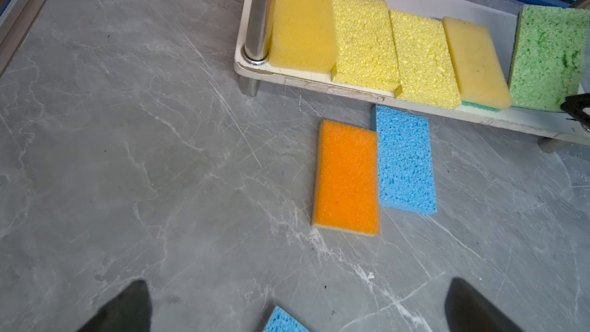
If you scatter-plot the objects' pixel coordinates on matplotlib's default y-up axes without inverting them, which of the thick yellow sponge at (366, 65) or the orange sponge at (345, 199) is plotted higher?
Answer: the orange sponge
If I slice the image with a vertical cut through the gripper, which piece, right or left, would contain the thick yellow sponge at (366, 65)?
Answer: right
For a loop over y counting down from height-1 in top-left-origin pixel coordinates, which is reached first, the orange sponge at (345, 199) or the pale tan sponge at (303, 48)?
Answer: the orange sponge
